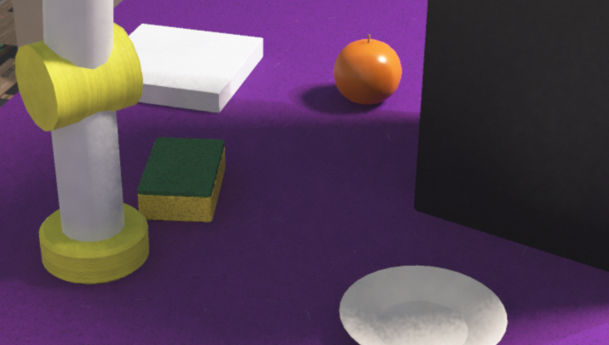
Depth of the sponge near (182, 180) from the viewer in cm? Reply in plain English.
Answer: Measured from the camera, the sponge near (182, 180) is 114.0 cm away.
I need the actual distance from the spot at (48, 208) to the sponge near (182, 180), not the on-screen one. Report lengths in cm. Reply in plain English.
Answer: Measured in 3D, the distance from the spot at (48, 208) to the sponge near (182, 180) is 14.1 cm.
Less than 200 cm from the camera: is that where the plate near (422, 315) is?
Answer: Yes.
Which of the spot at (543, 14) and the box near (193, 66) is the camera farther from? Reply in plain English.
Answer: Measured from the camera, the farther of the spot at (543, 14) and the box near (193, 66) is the box near (193, 66).
